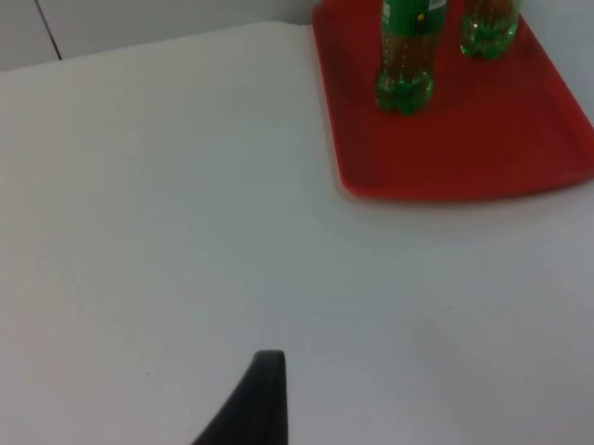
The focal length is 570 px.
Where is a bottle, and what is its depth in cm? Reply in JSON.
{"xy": [411, 22], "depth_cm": 52.3}
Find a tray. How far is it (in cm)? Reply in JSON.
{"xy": [502, 130], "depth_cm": 59.0}
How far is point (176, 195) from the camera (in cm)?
55.1
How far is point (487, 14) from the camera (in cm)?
63.6
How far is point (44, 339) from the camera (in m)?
0.454
